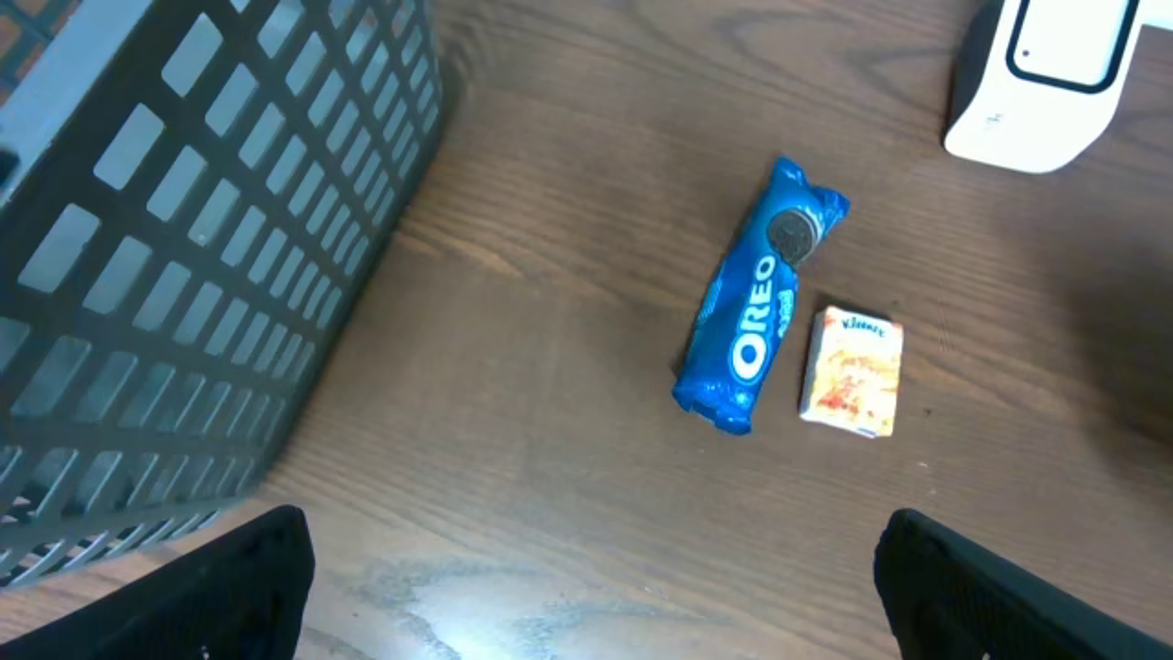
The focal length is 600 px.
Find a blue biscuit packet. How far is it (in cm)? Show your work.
Location: (746, 310)
Endpoints: (704, 415), (807, 184)
Size in pixels = sqrt((807 - 704)**2 + (415 - 184)**2) = 253 px
Real size ~ 17.4 cm
Depth = focal length * real size / size in pixels = 600 * 17.4 / 253 = 41.3 cm
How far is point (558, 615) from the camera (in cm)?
36.2
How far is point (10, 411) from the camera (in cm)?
17.1
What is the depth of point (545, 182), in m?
0.437
